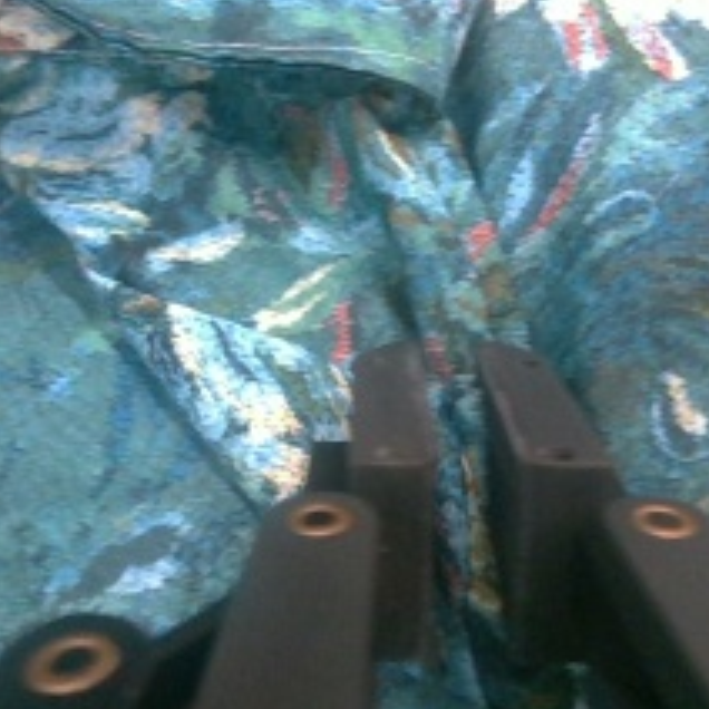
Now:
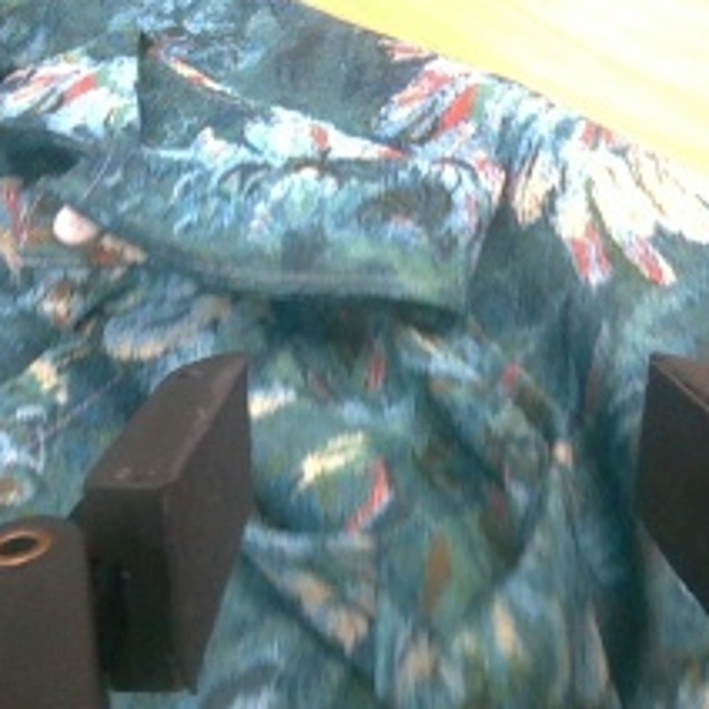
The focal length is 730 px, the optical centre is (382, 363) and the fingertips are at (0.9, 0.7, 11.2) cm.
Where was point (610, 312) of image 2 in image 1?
[602, 105]
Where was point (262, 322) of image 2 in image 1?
[198, 128]
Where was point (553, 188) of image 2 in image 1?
out of view
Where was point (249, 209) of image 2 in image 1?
out of view
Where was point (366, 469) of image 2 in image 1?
[328, 317]
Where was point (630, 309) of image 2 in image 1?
[628, 103]
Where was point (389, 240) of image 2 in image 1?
[350, 7]
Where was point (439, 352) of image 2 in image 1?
[408, 167]
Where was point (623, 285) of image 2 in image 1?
[623, 74]
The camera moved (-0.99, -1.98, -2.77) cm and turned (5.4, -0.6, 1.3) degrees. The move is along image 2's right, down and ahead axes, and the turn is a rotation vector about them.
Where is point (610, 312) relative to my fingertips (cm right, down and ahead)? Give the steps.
In image 1: (602, 105)
Lens distortion: small
With the camera's turn undone = (602, 105) rotated by (-5.4, 0.6, -1.3) degrees = (599, 175)
Shift in y = 175 - 312 = -137 px
Pixels from centre = 175 - 363 = -188 px
Depth = (focal length * move down - pixels from centre * move ahead) / shift = (730 * (-1.98) - (-188) * (-2.77)) / (-137) = (-1445.4 - 520.76) / (-137) = -1966.16 / (-137) = 14.4 cm
Right of the camera = (x - centre x) * depth / focal length = (610 - 382) * 14.4 / 730 = 4.5 cm
Down from the camera = (y - centre y) * depth / focal length = (312 - 363) * 14.4 / 730 = -1.0 cm
Offset = (right, down, depth) - fingertips = (4.5, -1.0, 14.4) - (0.9, 0.7, 11.2) = (3.6, -1.7, 3.2) cm
Is that point where the fingertips would close? no
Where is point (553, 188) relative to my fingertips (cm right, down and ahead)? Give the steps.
In image 1: out of view, so can't triangulate
Depth by eye ≈ 16.5 cm
Right of the camera = (x - centre x) * depth / focal length = (553 - 382) * 16.5 / 730 = 3.9 cm
Down from the camera = (y - centre y) * depth / focal length = (188 - 363) * 16.5 / 730 = -4.0 cm
Offset = (right, down, depth) - fingertips = (3.9, -4.0, 16.5) - (0.9, 0.7, 11.2) = (3.0, -4.7, 5.3) cm
Is that point where the fingertips would close? no
